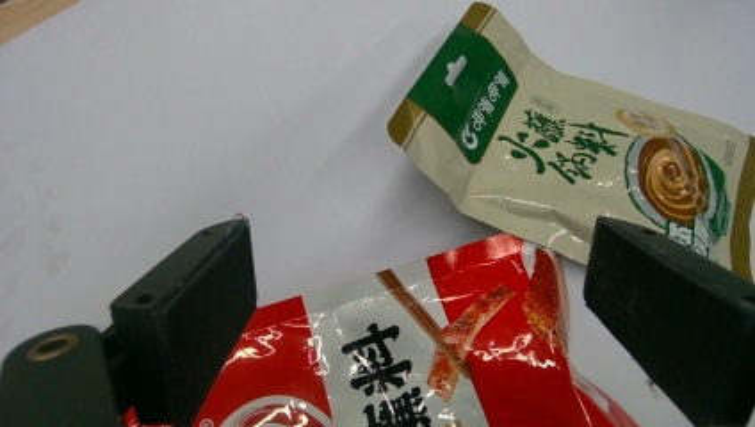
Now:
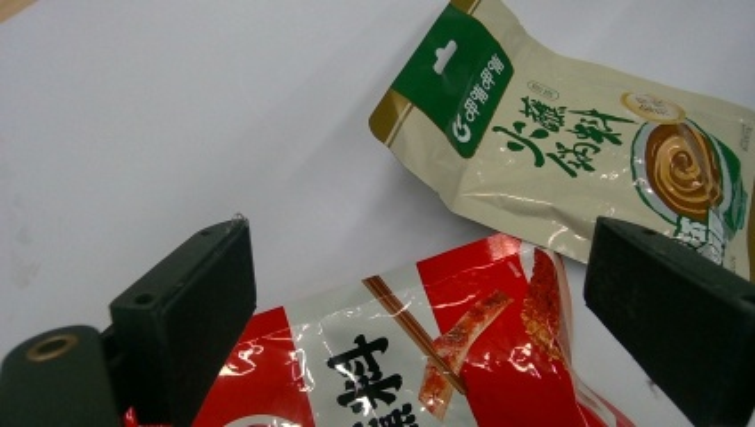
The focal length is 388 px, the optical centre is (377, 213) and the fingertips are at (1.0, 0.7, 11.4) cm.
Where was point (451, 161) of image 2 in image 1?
[460, 165]
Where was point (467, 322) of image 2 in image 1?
[473, 313]
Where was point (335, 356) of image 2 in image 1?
[349, 343]
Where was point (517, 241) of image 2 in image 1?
[519, 240]
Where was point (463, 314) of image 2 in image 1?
[470, 305]
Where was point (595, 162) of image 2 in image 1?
[592, 171]
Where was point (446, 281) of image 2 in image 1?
[453, 276]
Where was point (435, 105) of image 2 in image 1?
[446, 114]
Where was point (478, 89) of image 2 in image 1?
[485, 101]
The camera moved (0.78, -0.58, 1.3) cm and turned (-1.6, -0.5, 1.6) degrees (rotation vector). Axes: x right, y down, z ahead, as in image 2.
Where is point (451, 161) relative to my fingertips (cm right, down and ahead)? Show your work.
Match in image 1: (460, 165)
Lens distortion: small
Without the rotation = (460, 165) rotated by (1.6, 0.5, -1.6) degrees = (462, 151)
Parallax in x = 462 - 451 = 11 px
Pixels from centre = 462 - 377 = 85 px
Depth = (focal length · move right - pixels from centre · move ahead) / parallax = (388 · 0.78 - 85 · 1.3) / 11 = (302.64 - 110.5) / 11 = 192.14 / 11 = 17.5 cm
Right of the camera = (x - centre x) · depth / focal length = (451 - 377) · 17.5 / 388 = 3.3 cm
Down from the camera = (y - centre y) · depth / focal length = (161 - 213) · 17.5 / 388 = -2.3 cm
Offset = (right, down, depth) - fingertips = (3.3, -2.3, 17.5) - (1.0, 0.7, 11.4) = (2.3, -3.0, 6.1) cm
Is that point where the fingertips would close? no
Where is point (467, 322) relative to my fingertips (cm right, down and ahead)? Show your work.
Match in image 1: (473, 313)
Lens distortion: small
Without the rotation = (473, 313) rotated by (1.6, 0.5, -1.6) degrees = (479, 299)
Parallax in y = 299 - 322 = -23 px
Pixels from centre = 299 - 213 = 86 px
Depth = (focal length · move down - pixels from centre · move ahead) / parallax = (388 · (-0.58) - 86 · 1.3) / (-23) = (-225.04 - 111.8) / (-23) = -336.84 / (-23) = 14.6 cm
Right of the camera = (x - centre x) · depth / focal length = (467 - 377) · 14.6 / 388 = 3.4 cm
Down from the camera = (y - centre y) · depth / focal length = (322 - 213) · 14.6 / 388 = 4.1 cm
Offset = (right, down, depth) - fingertips = (3.4, 4.1, 14.6) - (1.0, 0.7, 11.4) = (2.4, 3.4, 3.2) cm
Is that point where the fingertips would close? no
